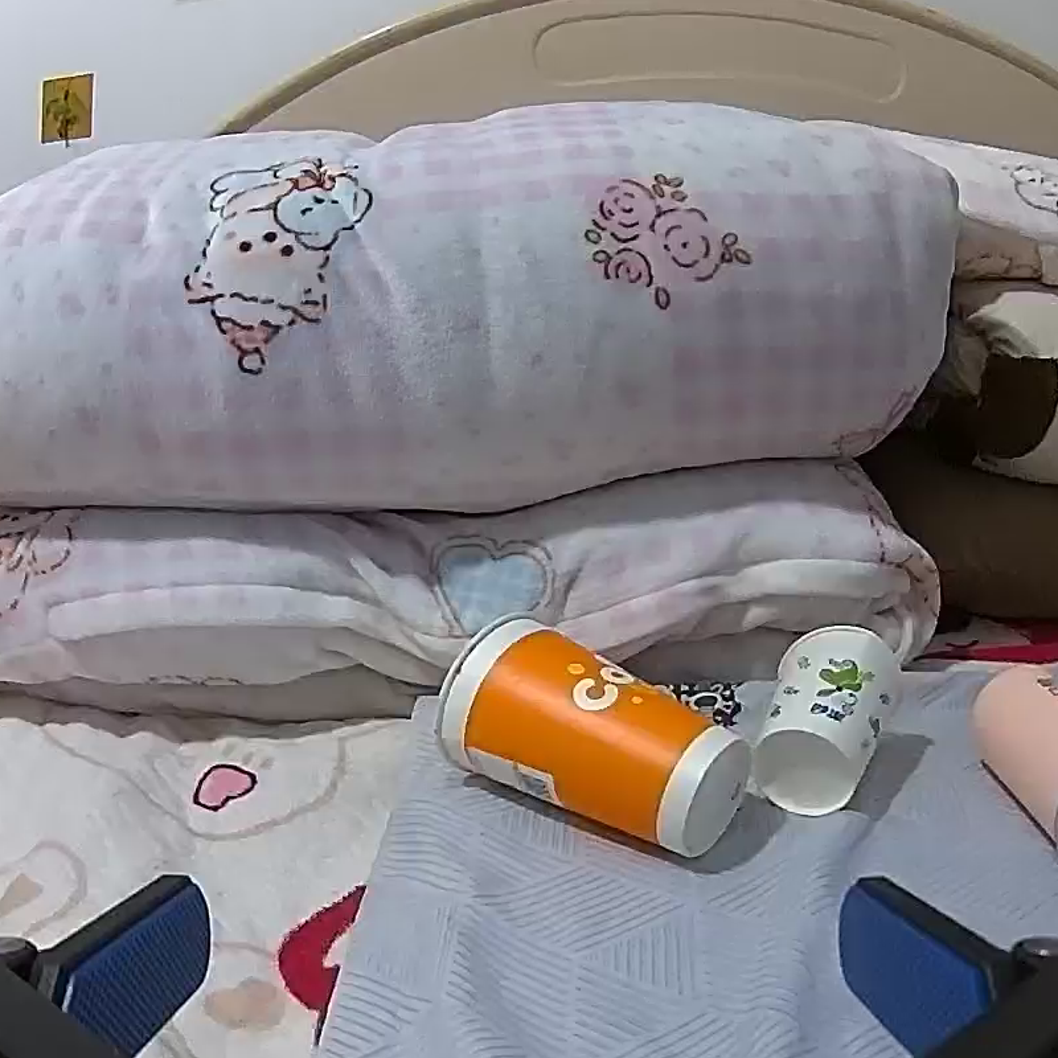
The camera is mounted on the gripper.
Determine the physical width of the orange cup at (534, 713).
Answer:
Roughly 0.070 metres
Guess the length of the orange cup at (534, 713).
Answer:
Roughly 0.153 metres
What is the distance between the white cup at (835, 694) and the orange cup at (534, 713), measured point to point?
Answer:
Roughly 0.146 metres
